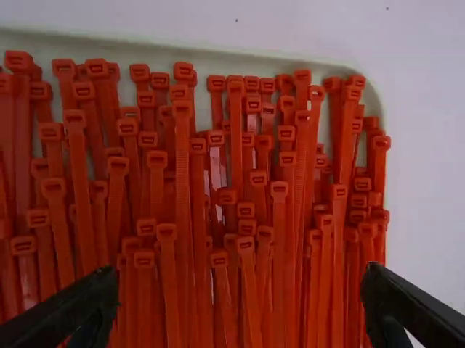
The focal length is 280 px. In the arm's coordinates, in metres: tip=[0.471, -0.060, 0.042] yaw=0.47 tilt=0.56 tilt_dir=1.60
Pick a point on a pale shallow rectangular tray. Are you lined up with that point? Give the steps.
Pale shallow rectangular tray: pixel (47, 46)
Spot straight below the gripper: (214, 249)
Gap right in the picture ≈ -0.077 m
Gap up in the picture ≈ 0.098 m
Picture right, in the arm's axes = (cos(yaw), sin(yaw)) = (cos(0.47), sin(0.47)) = (0.892, 0.453)
Picture up, in the arm's axes = (-sin(yaw), cos(yaw)) = (-0.453, 0.892)
Move = gap right × picture right + gap up × picture up = -0.077 × (0.892, 0.453) + 0.098 × (-0.453, 0.892) = (-0.113, 0.053) m
New position = tip + move = (0.471, -0.060) + (-0.113, 0.053) = (0.358, -0.007) m
Length of the move = √((-0.113)² + 0.053²) = 0.125 m
Lined up (within 0.02 m)? 0.125 ≥ 0.02, so no
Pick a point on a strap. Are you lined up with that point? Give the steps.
Strap: pixel (73, 117)
Spot straight below the gripper: (214, 249)
Gap right in the picture ≈ -0.065 m
Gap up in the picture ≈ 0.063 m
Picture right, in the arm's axes = (cos(yaw), sin(yaw)) = (cos(0.47), sin(0.47)) = (0.892, 0.453)
Picture up, in the arm's axes = (-sin(yaw), cos(yaw)) = (-0.453, 0.892)
Move = gap right × picture right + gap up × picture up = -0.065 × (0.892, 0.453) + 0.063 × (-0.453, 0.892) = (-0.087, 0.027) m
New position = tip + move = (0.471, -0.060) + (-0.087, 0.027) = (0.384, -0.033) m
Length of the move = √((-0.087)² + 0.027²) = 0.091 m
Lined up (within 0.02 m)? 0.091 ≥ 0.02, so no
